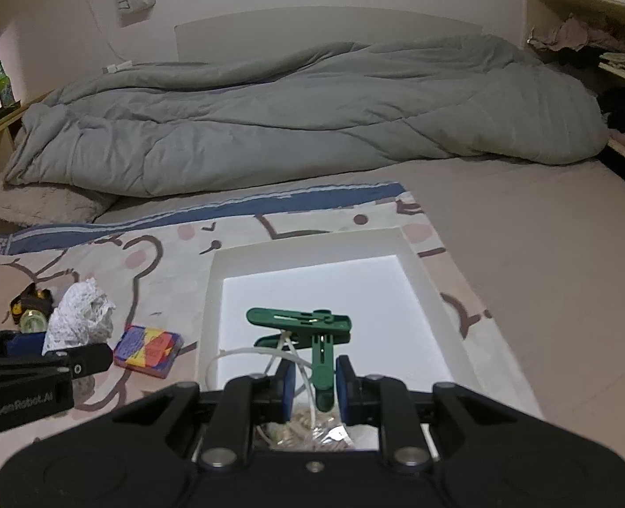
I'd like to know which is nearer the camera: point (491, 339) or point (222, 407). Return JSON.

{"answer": "point (222, 407)"}

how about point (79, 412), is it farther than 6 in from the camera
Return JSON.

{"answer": true}

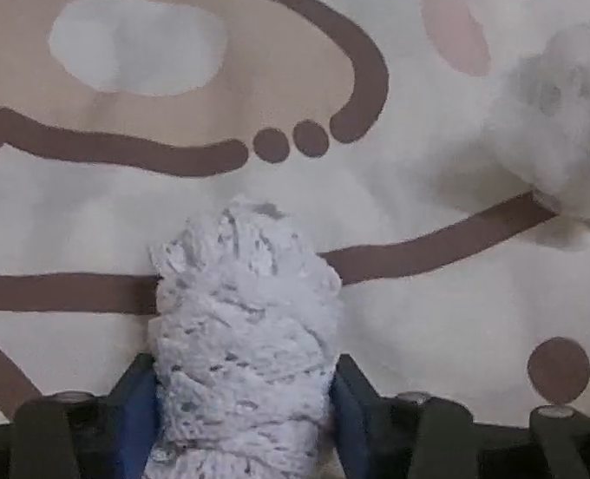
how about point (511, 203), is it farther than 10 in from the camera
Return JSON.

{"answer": false}

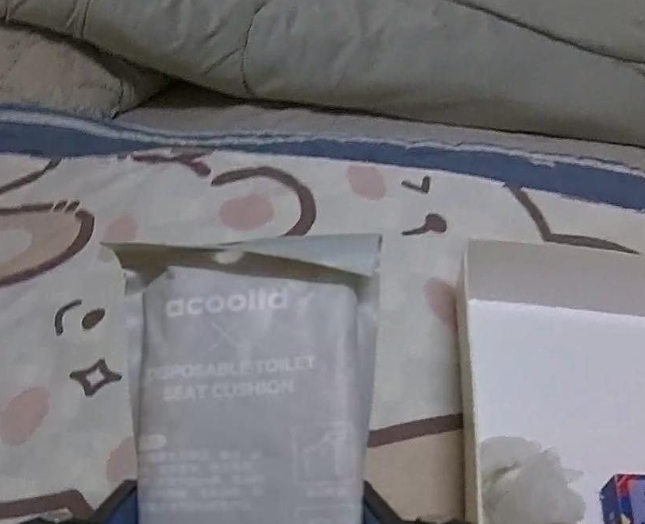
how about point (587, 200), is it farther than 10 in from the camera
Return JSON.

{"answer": true}

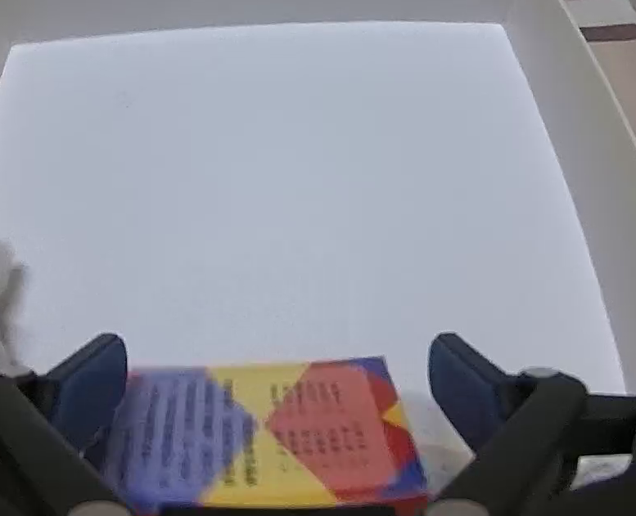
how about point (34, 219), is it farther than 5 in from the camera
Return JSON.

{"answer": true}

